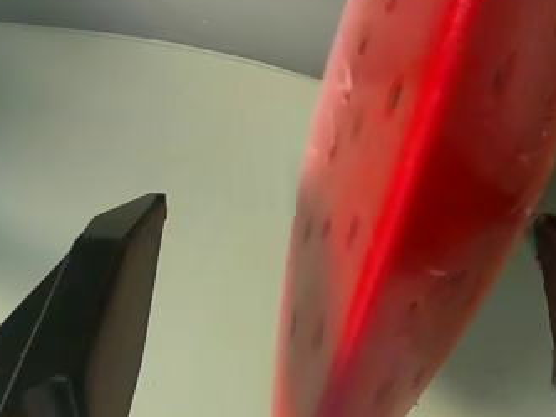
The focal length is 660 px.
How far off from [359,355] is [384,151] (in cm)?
3.1

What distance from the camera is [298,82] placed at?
157 millimetres

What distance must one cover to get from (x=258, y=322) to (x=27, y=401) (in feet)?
0.38

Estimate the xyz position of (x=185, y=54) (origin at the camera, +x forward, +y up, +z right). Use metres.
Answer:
(0.166, 0.039, -0.023)

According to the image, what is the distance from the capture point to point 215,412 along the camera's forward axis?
21.0 centimetres

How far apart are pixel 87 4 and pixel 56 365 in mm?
117

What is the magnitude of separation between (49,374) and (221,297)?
113mm

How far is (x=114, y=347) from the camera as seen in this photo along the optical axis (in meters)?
0.10

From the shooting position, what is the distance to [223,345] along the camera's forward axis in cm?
19.9

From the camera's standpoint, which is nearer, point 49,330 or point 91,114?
point 49,330

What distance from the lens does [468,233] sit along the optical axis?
0.318ft

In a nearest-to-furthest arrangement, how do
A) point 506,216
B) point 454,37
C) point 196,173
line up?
point 454,37 → point 506,216 → point 196,173

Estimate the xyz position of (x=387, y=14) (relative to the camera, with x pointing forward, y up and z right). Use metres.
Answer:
(0.092, 0.027, 0.015)

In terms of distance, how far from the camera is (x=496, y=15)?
0.08 m

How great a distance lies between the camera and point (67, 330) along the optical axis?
8.6 centimetres

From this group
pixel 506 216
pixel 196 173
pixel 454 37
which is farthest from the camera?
pixel 196 173

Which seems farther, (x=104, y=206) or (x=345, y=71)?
(x=104, y=206)

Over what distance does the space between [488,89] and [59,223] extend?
154 millimetres

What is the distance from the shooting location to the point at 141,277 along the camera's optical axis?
11.1cm

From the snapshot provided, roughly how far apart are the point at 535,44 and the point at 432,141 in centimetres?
1.9

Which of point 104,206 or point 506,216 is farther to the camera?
point 104,206

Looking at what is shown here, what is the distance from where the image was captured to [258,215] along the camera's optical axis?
0.18 meters

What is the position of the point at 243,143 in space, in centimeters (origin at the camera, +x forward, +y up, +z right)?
(16.9, 1.7, -0.9)
